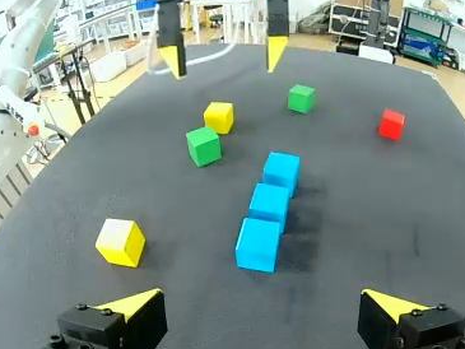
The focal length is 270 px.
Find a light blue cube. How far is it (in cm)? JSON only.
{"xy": [259, 237], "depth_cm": 20.1}
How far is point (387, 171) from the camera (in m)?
0.301
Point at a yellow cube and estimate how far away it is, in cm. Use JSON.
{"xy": [120, 241], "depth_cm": 19.1}
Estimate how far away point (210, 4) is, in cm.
172.2
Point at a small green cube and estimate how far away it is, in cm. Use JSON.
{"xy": [302, 94], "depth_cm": 36.1}
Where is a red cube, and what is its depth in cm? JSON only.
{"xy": [393, 122], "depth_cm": 32.9}
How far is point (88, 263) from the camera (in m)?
0.207
